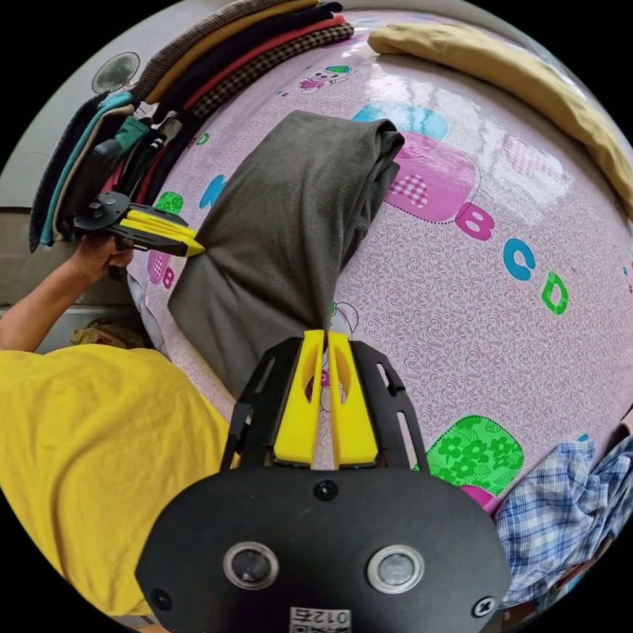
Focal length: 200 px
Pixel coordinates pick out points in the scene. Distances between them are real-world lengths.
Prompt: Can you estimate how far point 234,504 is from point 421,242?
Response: Approximately 26.4 centimeters

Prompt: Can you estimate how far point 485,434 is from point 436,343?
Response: Approximately 13.8 centimeters

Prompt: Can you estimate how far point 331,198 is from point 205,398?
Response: Approximately 37.2 centimeters

